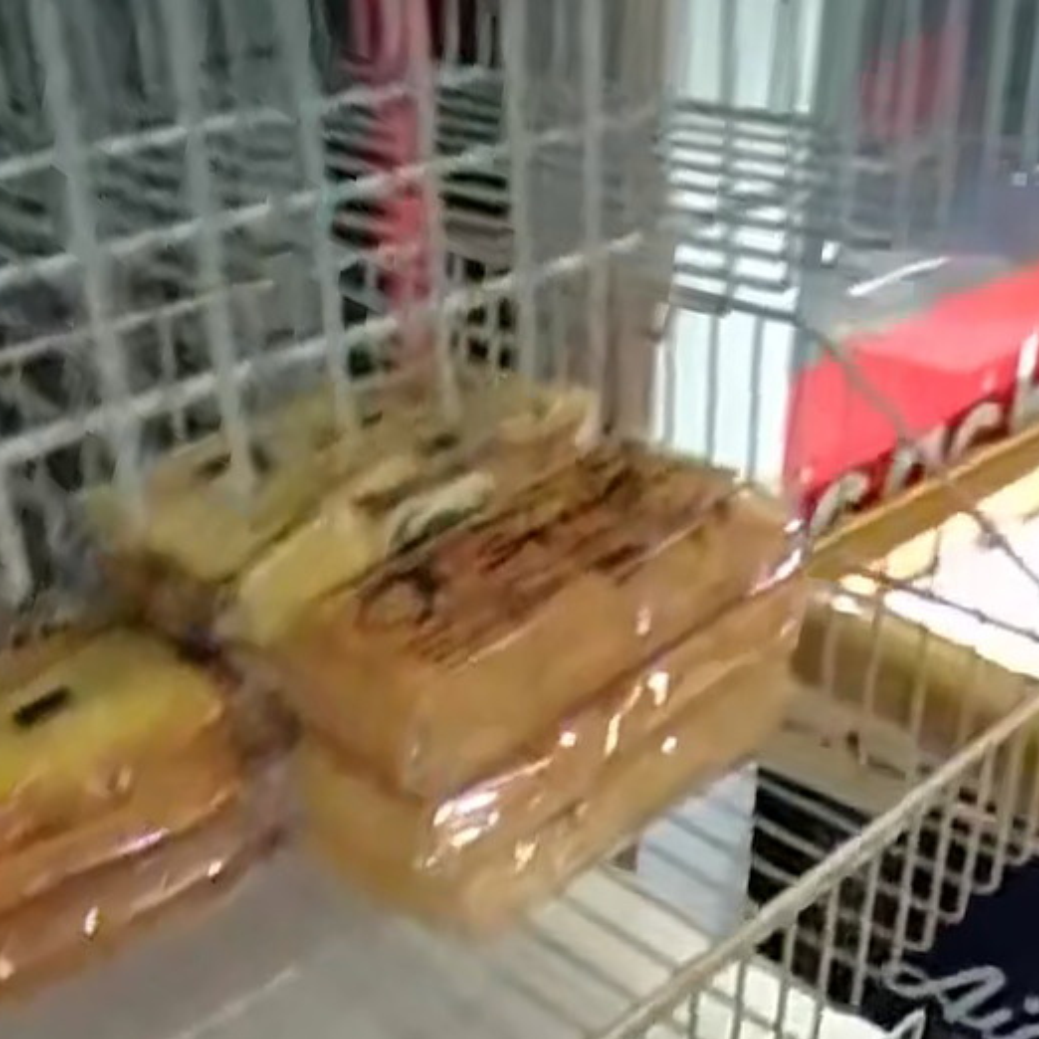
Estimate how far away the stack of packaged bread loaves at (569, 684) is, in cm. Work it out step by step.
Opposite edges: (304, 827), (797, 524)
Actual size ≈ 25.7 cm
Apparent size = sqrt((797 - 304)^2 + (827 - 524)^2) = 579 px
Focal length ≈ 1470 px
Distance from the camera = focal length * actual size / apparent size = 1470 * 25.7 / 579 = 65.2 cm
